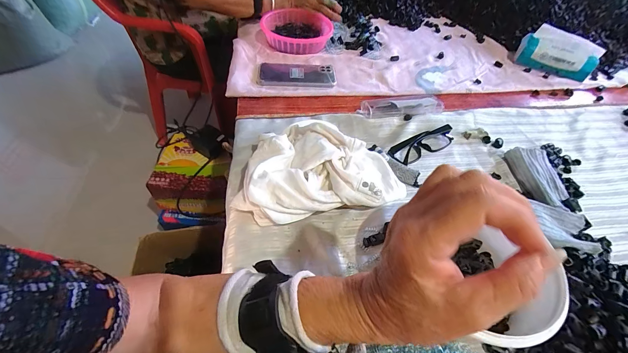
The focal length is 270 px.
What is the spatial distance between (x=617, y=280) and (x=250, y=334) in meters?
0.420

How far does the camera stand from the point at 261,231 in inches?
13.89

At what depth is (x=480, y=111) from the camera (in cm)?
56.8

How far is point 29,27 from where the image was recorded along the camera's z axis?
3.212 ft

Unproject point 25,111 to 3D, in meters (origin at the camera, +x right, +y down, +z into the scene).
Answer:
(-1.220, -0.275, 1.163)

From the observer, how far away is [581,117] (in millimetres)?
591

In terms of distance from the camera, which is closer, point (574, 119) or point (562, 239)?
point (562, 239)

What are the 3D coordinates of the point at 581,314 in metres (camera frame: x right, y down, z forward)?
(0.283, 0.146, 0.291)

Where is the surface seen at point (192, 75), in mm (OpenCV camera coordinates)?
(-400, -333, 902)

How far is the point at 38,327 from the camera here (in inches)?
6.19

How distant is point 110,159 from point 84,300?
137.4cm

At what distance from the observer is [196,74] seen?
89.5 cm

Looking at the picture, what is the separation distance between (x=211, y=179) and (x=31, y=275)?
0.596 metres

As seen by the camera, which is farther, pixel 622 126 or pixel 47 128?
pixel 47 128

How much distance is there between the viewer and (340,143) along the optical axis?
0.411 metres

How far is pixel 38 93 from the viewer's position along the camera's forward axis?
116.3 cm

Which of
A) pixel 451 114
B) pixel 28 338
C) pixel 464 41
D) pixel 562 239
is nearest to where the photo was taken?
pixel 28 338

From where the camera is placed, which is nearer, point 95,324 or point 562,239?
point 95,324

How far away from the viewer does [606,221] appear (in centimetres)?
41.2

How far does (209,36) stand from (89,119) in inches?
27.99

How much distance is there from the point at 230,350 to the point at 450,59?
2.696ft

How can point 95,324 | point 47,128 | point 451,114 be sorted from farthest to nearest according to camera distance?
point 47,128
point 451,114
point 95,324

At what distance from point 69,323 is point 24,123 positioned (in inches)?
59.28
